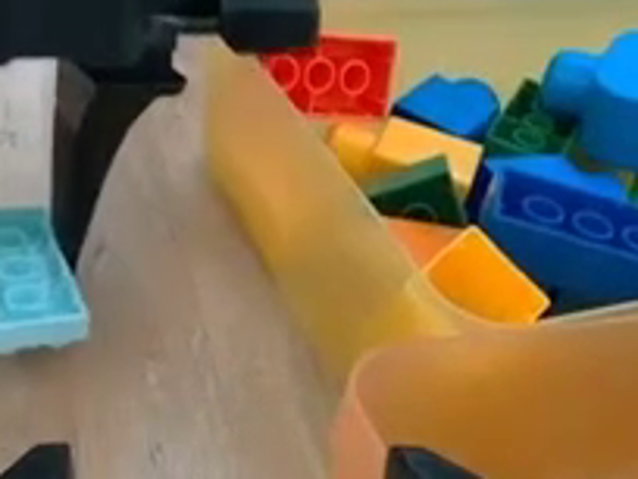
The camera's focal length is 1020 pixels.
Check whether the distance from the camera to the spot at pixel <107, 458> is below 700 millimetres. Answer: yes
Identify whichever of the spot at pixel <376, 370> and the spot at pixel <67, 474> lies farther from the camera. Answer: the spot at pixel <376, 370>
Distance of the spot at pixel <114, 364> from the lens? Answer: 312 millimetres
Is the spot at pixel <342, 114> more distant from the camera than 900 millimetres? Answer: no
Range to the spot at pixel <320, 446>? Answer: 308 millimetres
